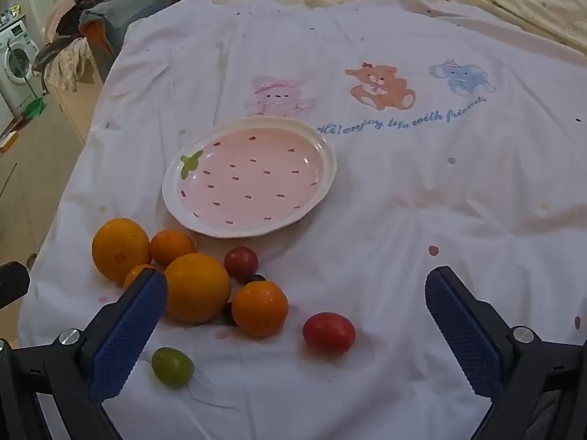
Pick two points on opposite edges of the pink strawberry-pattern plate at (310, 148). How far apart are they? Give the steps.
Physical size ~ 19.5 cm
Edges: (169, 210), (329, 146)
Size in pixels = sqrt((329 - 169)**2 + (210 - 146)**2) = 172 px
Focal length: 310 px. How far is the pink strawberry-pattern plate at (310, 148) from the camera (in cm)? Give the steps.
Distance = focal length * physical size / size in pixels = 310 * 19.5 / 172 = 35.1 cm
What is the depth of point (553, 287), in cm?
19.6
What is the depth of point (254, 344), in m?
0.213
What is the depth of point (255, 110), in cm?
46.9
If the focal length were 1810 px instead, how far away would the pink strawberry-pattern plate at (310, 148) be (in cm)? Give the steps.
Distance = focal length * physical size / size in pixels = 1810 * 19.5 / 172 = 205.2 cm
